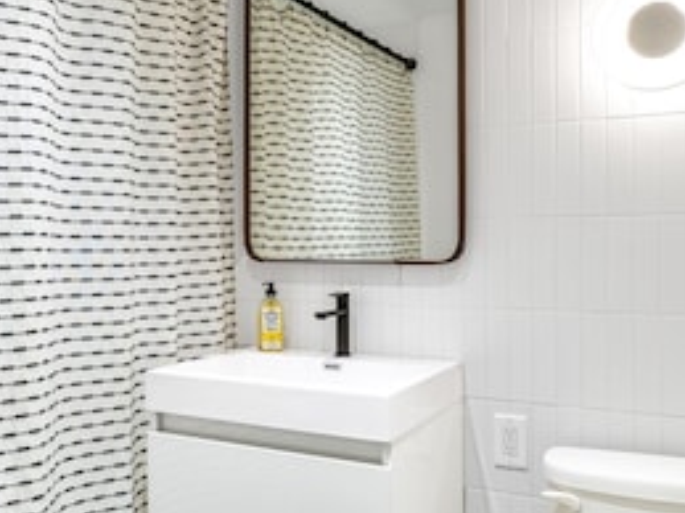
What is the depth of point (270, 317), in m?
2.123
